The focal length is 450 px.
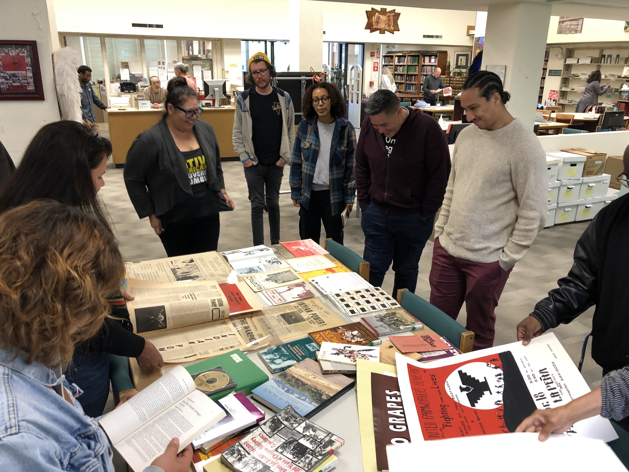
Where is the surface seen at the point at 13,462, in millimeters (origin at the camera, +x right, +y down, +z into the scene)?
(-424, 318, 627)

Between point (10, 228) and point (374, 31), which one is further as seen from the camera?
point (374, 31)

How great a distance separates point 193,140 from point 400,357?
182cm

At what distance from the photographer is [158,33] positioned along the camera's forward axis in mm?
11102

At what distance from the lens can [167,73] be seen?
1235 cm

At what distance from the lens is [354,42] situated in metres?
13.1

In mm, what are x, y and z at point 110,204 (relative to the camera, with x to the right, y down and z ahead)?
(-2679, -419, 5859)

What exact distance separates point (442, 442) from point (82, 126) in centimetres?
152

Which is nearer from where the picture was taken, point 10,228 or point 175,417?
point 10,228

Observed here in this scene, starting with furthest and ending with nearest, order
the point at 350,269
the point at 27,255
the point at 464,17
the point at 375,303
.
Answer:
the point at 464,17 → the point at 350,269 → the point at 375,303 → the point at 27,255

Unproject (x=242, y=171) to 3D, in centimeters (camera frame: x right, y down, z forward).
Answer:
(-123, -110, 766)

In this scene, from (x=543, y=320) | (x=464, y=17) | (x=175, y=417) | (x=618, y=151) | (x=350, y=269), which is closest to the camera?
(x=175, y=417)

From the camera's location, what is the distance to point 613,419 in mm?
1034

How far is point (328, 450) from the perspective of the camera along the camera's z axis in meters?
1.06

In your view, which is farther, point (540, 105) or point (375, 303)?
point (540, 105)

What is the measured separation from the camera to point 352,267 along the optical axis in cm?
227

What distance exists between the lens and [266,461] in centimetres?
103

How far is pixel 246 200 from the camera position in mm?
6078

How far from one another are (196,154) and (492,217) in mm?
1635

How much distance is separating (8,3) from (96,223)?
3.75m

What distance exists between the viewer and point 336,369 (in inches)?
54.6

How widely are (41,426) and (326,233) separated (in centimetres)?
318

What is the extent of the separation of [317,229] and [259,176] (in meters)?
0.80
